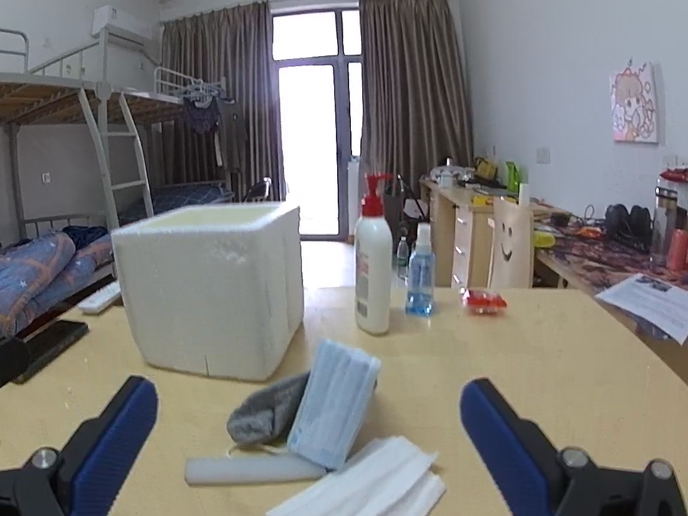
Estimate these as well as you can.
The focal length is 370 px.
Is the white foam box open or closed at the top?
Open at the top
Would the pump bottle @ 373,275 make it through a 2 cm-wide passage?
no
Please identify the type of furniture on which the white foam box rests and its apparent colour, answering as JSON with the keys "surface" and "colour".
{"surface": "table", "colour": "light beige"}
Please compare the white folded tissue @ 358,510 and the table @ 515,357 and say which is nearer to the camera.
white folded tissue
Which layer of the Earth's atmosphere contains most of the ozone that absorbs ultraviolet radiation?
Most of the ozone that absorbs ultraviolet radiation is found in the stratosphere.
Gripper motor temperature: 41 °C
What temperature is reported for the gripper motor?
The gripper motor temperature is reported as 41 °C.
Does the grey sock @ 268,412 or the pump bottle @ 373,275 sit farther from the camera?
pump bottle
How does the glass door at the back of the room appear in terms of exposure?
The glass door appears overexposed, with bright daylight washing out the view beyond it.
